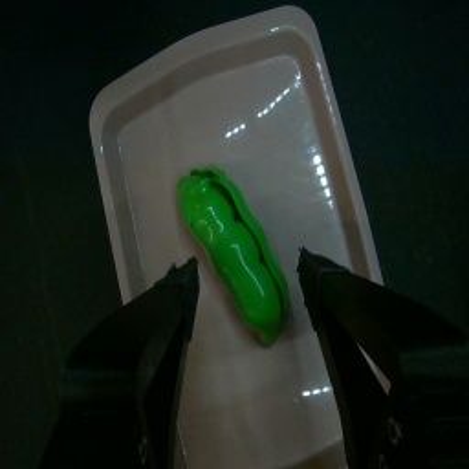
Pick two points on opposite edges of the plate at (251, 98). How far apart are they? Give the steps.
True span ≈ 15.2 cm
Edge pixels: (121, 288), (367, 222)
Span in the image = sqrt((367 - 121)^2 + (288 - 222)^2) = 255 px
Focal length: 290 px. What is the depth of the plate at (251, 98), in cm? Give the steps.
Depth = focal length * true span / span in the image = 290 * 15.2 / 255 = 17.3 cm
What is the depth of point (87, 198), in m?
0.19
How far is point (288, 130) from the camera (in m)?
0.18
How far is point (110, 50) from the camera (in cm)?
19.7
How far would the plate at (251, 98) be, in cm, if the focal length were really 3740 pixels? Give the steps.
Depth = focal length * true span / span in the image = 3740 * 15.2 / 255 = 222.9 cm
